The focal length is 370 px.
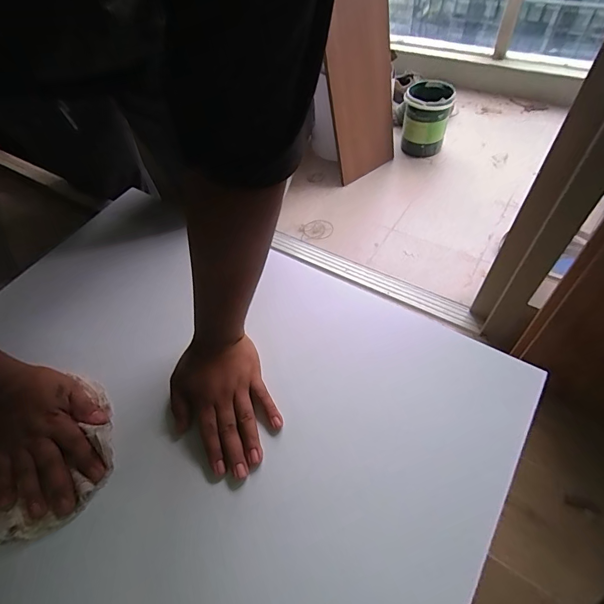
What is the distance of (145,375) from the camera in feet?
2.120

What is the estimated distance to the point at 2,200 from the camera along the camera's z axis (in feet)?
2.789

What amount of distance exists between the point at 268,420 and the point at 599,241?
695mm

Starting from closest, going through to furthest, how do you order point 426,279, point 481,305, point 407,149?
point 481,305
point 426,279
point 407,149

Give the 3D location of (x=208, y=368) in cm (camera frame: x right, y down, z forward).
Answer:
(-11.0, 7.8, 43.1)

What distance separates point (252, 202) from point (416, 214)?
1145 mm

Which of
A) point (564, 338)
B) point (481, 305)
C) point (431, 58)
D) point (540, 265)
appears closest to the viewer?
point (540, 265)

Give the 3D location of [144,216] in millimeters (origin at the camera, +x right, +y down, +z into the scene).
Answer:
(-314, -170, 727)

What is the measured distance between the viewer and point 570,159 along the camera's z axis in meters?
0.579

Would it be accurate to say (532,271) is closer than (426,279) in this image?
Yes

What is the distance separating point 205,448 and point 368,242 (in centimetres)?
95.3

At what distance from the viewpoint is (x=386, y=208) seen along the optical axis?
134.4cm

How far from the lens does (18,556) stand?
43.6cm

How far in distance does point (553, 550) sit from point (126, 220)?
1002mm

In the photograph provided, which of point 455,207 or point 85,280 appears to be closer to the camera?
point 85,280

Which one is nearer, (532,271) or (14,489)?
(14,489)

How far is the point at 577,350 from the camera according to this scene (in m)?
0.789

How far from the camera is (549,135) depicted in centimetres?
157.8

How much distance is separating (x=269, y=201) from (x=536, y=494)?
76.3 cm

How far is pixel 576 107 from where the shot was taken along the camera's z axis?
1.758 ft

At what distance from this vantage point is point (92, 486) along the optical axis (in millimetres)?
408

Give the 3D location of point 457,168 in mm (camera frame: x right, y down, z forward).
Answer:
(627, -538, 1476)

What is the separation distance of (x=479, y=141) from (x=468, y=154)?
0.092 meters
